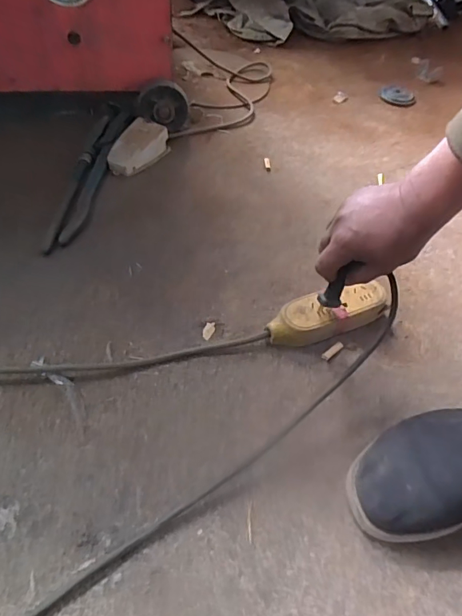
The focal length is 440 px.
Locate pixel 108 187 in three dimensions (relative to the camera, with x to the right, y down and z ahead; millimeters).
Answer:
(-200, -196, 725)

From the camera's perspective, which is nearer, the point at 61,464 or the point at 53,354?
the point at 61,464

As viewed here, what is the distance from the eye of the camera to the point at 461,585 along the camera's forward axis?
39.6 cm

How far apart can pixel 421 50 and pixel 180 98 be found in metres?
0.809

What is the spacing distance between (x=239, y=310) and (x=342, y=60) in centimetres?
90.4

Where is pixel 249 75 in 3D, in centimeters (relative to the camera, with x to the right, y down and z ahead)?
(4.3, -54.0, 103.3)

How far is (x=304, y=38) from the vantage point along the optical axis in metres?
1.201

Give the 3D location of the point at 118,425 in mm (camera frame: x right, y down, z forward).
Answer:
(-120, 125, 473)

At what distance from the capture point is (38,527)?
403 millimetres

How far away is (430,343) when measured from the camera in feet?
1.897

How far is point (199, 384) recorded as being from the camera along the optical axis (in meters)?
0.512

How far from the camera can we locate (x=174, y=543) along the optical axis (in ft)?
1.320

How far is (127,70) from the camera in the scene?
77.8cm

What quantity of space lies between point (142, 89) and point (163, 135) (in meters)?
0.115

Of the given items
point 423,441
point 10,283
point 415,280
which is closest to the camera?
point 423,441

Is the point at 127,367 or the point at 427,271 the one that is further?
the point at 427,271

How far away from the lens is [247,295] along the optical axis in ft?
1.977

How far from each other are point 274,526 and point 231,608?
0.251 ft

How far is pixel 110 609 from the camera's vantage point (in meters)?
0.368

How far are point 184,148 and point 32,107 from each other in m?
0.288

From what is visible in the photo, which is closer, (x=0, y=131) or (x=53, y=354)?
(x=53, y=354)

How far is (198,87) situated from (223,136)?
18.9 centimetres

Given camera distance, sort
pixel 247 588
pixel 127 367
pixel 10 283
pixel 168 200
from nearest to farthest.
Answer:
pixel 247 588, pixel 127 367, pixel 10 283, pixel 168 200
